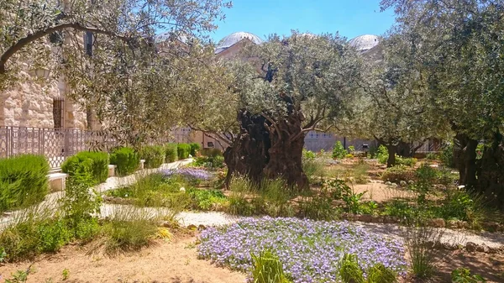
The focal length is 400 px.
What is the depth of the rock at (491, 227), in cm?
718.4
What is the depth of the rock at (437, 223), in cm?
722.1
